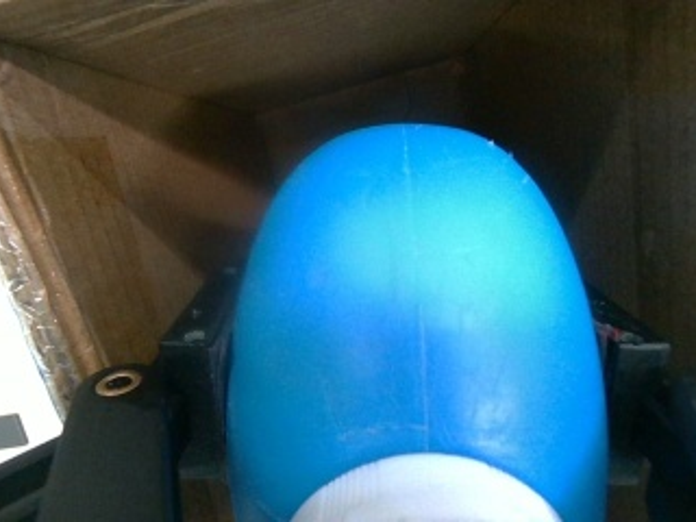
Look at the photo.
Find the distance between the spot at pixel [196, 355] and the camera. About 0.066 meters.
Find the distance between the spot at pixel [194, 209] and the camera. About 0.128 meters.
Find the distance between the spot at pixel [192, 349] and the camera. About 0.066 meters.
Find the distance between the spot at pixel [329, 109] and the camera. About 0.207 meters.
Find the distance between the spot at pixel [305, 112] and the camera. About 0.207 meters.
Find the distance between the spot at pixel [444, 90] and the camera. About 0.204 meters.
